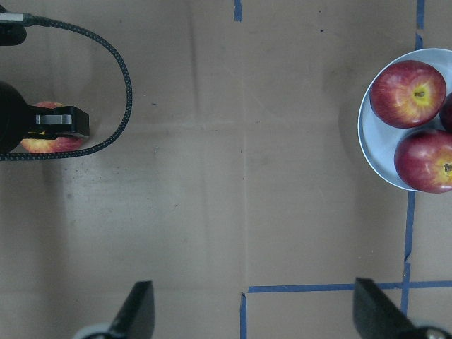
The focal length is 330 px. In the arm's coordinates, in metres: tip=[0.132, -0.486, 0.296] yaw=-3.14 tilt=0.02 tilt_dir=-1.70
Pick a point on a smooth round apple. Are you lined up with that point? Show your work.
Smooth round apple: at (408, 91)
Spot straight below the gripper: (237, 194)
Error right in the image ~ 0.191 m
Error up in the image ~ 0.124 m
Image right, in the arm's axes = (cos(yaw), sin(yaw)) = (cos(-3.14), sin(-3.14)) = (-1.000, -0.002)
Image up, in the arm's axes = (-sin(yaw), cos(yaw)) = (0.002, -1.000)
Move = error right * image right + error up * image up = 0.191 * (-1.000, -0.002) + 0.124 * (0.002, -1.000) = (-0.191, -0.124) m
Goal = tip + move = (0.132, -0.486) + (-0.191, -0.124) = (-0.059, -0.610) m
Length of the move = sqrt((-0.191)**2 + (-0.124)**2) = 0.228 m
Lined up (within 0.02 m)? 0.228 >= 0.02, so no
